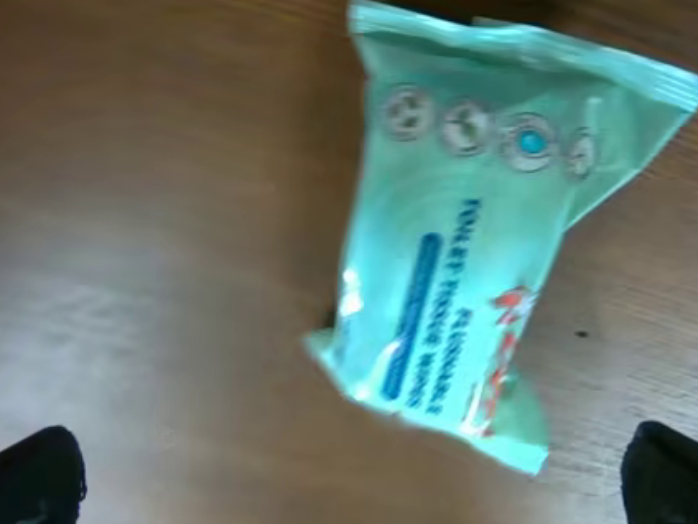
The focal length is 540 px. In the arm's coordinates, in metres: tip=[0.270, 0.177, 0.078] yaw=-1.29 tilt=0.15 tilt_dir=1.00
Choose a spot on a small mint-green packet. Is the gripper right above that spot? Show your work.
Small mint-green packet: pixel (496, 282)
Where the gripper would land: (380, 330)
Error right in the image ≈ 0.029 m
Error up in the image ≈ 0.015 m
Image right, in the arm's axes = (cos(yaw), sin(yaw)) = (cos(-1.29), sin(-1.29)) = (0.277, -0.961)
Image up, in the arm's axes = (-sin(yaw), cos(yaw)) = (0.961, 0.277)
Move = error right × image right + error up × image up = 0.029 × (0.277, -0.961) + 0.015 × (0.961, 0.277) = (0.022, -0.024) m
Goal = tip + move = (0.270, 0.177) + (0.022, -0.024) = (0.292, 0.153) m
Distance to move = √(0.022² + (-0.024)²) = 0.033 m
Lined up (within 0.02 m)? 0.033 ≥ 0.02, so no
